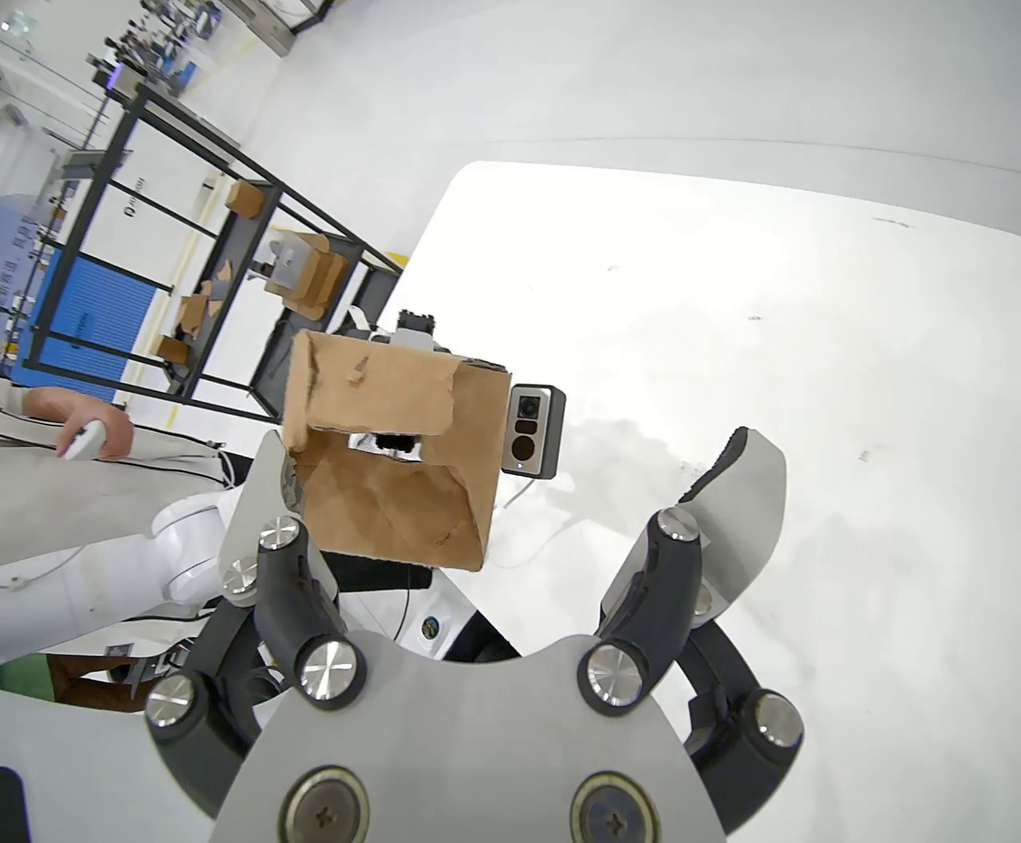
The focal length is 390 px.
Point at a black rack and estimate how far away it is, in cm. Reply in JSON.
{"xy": [235, 244], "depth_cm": 131.8}
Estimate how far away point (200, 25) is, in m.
3.513
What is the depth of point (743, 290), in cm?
39.9
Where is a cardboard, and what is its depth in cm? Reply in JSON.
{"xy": [367, 504], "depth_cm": 14.9}
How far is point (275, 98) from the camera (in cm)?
363.5
